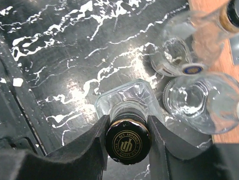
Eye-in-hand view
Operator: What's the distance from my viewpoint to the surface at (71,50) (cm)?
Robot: 39.5 cm.
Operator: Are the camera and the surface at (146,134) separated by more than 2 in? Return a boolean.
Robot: True
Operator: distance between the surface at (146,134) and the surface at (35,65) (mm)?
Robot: 362 mm.
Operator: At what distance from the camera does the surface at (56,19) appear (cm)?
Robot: 39.4 cm.
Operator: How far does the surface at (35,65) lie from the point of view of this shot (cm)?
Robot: 39.8 cm.
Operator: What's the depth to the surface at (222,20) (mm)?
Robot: 156 mm.
